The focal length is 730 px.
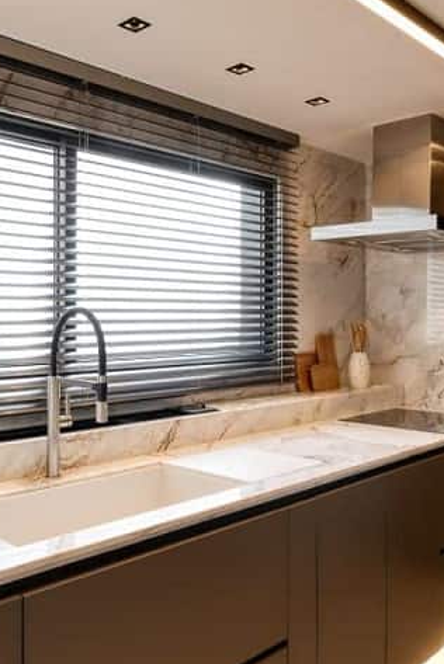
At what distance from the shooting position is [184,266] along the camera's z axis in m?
2.90

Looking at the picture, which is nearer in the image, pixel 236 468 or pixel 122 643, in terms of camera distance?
pixel 122 643

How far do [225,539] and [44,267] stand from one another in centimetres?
111

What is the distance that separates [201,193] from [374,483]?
135cm

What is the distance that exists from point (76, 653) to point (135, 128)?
1.89 m

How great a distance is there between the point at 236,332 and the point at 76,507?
126 centimetres

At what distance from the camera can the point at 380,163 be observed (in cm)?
324

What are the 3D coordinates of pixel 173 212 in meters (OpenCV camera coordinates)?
(-0.20, -0.47, 2.87)

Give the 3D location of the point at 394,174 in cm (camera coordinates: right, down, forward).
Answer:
(73, -67, 321)

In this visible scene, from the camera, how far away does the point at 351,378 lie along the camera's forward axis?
12.3ft

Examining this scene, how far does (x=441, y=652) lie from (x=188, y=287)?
1.81 m

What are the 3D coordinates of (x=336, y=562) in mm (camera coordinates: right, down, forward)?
(342, 699, 2239)

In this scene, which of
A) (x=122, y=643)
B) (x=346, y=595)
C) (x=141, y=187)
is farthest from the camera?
(x=141, y=187)

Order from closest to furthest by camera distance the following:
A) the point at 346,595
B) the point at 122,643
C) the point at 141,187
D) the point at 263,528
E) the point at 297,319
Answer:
the point at 122,643, the point at 263,528, the point at 346,595, the point at 141,187, the point at 297,319

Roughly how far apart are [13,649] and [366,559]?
137 cm

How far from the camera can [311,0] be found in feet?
6.64

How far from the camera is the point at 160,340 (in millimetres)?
2785

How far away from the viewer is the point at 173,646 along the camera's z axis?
1653 mm

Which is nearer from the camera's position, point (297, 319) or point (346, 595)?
point (346, 595)

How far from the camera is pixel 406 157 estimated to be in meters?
3.17

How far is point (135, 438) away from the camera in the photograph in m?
2.50

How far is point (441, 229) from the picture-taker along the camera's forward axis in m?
2.87

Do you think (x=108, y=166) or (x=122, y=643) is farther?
(x=108, y=166)
